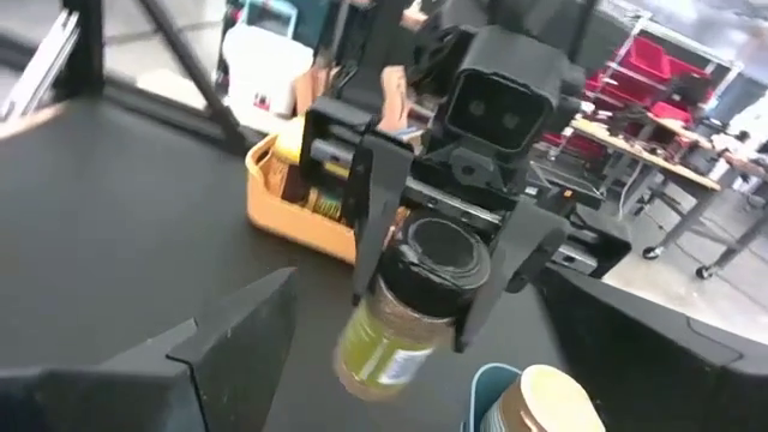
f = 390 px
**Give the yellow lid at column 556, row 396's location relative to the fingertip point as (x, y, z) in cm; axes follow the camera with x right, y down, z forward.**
[10.1, 9.9, 14.4]

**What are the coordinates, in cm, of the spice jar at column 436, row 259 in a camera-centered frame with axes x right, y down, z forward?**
[2.0, 1.7, 15.4]

